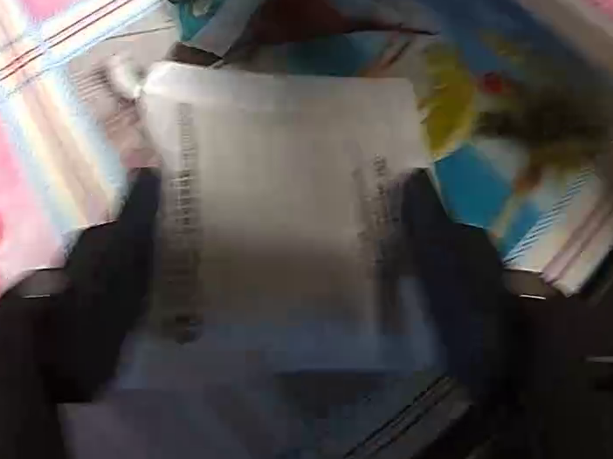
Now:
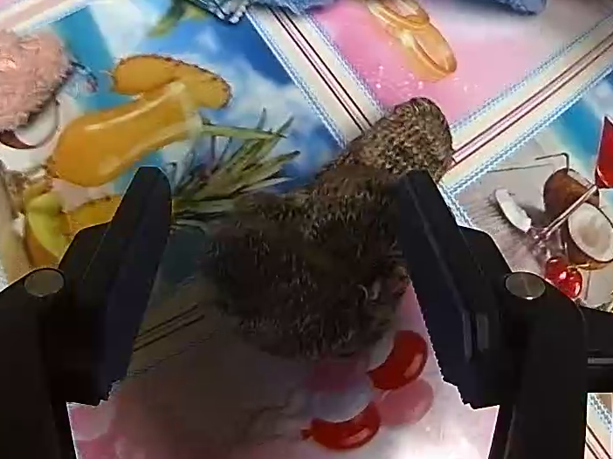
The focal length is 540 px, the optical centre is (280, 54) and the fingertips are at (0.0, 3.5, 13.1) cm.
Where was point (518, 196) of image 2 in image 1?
[138, 61]
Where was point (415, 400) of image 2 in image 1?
out of view
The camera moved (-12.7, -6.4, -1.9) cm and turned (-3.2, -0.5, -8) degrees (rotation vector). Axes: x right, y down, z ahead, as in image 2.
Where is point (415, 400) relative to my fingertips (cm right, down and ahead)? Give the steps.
In image 1: out of view, so can't triangulate
Estimated depth ≈ 13.8 cm
Right of the camera ≈ 4.2 cm
Down from the camera ≈ 10.7 cm
From the fingertips = (right, down, depth) - fingertips = (4.2, 10.7, 13.8) - (0.0, 3.5, 13.1) = (4.2, 7.2, 0.7) cm
If I closed now, would that point be between the fingertips? no
